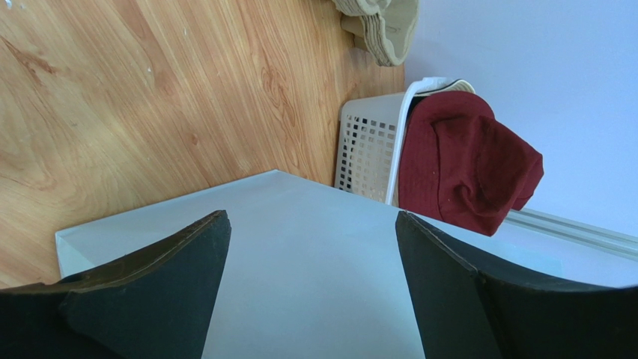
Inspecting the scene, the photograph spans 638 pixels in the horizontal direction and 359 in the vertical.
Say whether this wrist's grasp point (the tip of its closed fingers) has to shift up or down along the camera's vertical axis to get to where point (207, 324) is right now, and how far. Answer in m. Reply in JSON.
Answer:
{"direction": "down", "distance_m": 0.037}

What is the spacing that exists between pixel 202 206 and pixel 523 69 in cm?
51.8

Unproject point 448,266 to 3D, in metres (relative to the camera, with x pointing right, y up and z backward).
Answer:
(0.038, -0.025, -0.091)

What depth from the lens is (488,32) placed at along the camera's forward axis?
1.610 ft

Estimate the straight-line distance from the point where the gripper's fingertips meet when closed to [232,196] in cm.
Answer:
14.6

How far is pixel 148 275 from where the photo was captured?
7.7cm

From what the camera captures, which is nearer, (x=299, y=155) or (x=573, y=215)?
(x=299, y=155)

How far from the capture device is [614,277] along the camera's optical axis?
0.57 m

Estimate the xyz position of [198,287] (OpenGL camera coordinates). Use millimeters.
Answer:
(-39, -37, -108)

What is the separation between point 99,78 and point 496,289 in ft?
0.76

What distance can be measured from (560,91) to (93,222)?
61.7 centimetres

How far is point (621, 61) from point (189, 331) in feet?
1.95

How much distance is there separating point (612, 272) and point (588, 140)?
0.837 feet

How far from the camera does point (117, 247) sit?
188 mm

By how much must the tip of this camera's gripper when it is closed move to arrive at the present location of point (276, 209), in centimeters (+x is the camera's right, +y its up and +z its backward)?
(-3.0, -0.8, -10.7)

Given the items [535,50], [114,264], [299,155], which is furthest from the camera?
[535,50]

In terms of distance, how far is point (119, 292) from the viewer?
0.07 m

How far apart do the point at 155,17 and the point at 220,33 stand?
0.181 feet

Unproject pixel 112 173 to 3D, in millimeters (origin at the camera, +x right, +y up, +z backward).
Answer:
(-138, 2, -219)

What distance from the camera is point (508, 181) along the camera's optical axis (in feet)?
1.27

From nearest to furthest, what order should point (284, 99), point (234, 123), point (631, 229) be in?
point (234, 123) < point (284, 99) < point (631, 229)

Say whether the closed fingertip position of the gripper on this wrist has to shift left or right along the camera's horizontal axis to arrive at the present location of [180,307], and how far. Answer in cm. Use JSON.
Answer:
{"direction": "left", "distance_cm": 3.9}

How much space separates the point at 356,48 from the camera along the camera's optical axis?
0.44 metres

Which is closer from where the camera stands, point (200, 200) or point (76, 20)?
point (76, 20)

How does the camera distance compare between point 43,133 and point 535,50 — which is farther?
point 535,50

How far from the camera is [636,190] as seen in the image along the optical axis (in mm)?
529

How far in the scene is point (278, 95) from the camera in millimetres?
337
